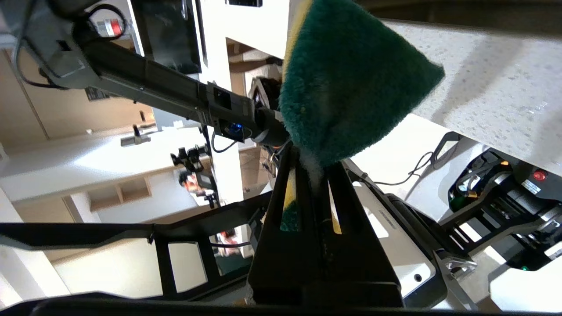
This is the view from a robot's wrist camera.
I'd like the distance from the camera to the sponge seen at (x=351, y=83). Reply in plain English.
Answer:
In camera coordinates, the sponge seen at (x=351, y=83) has a depth of 0.09 m.
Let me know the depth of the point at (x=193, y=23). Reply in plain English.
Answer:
In camera coordinates, the point at (x=193, y=23) has a depth of 1.31 m.
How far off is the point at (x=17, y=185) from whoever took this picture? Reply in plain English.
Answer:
The image puts the point at (x=17, y=185) at a depth of 2.77 m.
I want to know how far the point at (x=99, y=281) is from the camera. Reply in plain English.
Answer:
Seen from the camera, the point at (x=99, y=281) lies at a depth of 3.57 m.
